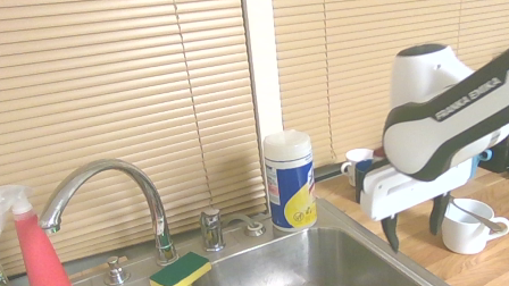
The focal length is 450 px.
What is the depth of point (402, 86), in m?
0.630
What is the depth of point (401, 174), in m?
0.697
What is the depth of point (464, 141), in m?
0.488
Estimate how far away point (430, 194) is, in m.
0.744
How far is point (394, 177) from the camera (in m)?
0.693
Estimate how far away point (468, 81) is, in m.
0.464
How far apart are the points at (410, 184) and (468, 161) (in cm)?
10.9
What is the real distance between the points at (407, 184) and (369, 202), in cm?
6.9
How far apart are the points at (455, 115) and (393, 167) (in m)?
0.227
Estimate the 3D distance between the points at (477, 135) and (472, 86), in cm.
5.2
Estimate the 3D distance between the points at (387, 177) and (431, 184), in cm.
9.2
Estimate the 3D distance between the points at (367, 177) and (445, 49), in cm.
21.4
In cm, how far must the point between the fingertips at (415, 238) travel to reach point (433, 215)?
5.3
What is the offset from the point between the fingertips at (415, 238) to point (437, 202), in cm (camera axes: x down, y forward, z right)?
-6.7, -2.8, 3.2
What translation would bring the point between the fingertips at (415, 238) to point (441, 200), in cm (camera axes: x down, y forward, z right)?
-7.1, -3.4, 3.6
